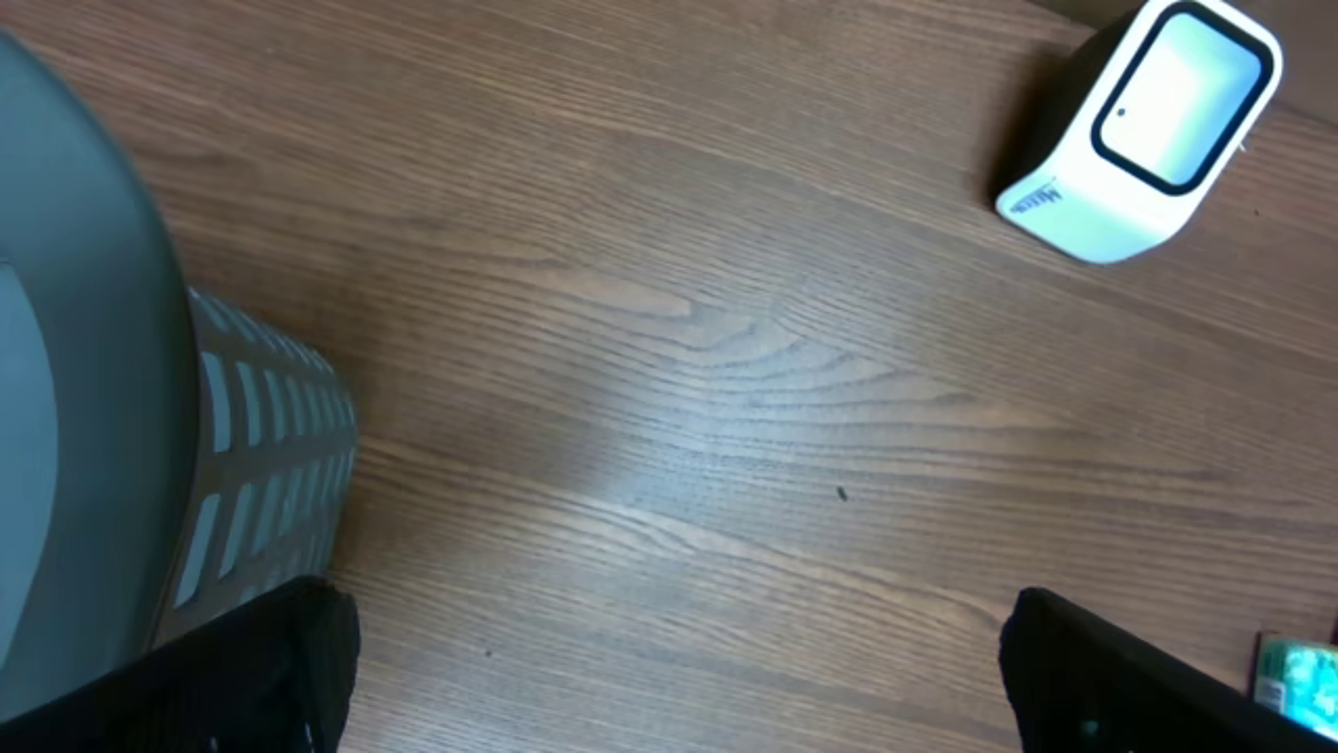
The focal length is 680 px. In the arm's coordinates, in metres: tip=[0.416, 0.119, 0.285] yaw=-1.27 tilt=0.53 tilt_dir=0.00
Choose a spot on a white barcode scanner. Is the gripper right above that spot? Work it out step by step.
White barcode scanner: at (1167, 82)
Spot straight below the gripper: (582, 463)
Offset right in the image ~ 0.301 m
Offset up in the image ~ 0.205 m
Image right, in the arm's axes = (cos(yaw), sin(yaw)) = (cos(-1.27), sin(-1.27)) = (0.296, -0.955)
Image up, in the arm's axes = (-sin(yaw), cos(yaw)) = (0.955, 0.296)
Move = offset right * image right + offset up * image up = 0.301 * (0.296, -0.955) + 0.205 * (0.955, 0.296) = (0.285, -0.227) m
Goal = tip + move = (0.416, 0.119) + (0.285, -0.227) = (0.701, -0.108) m
Length of the move = sqrt(0.285**2 + (-0.227)**2) = 0.364 m
Lined up (within 0.02 m)? 0.364 >= 0.02, so no
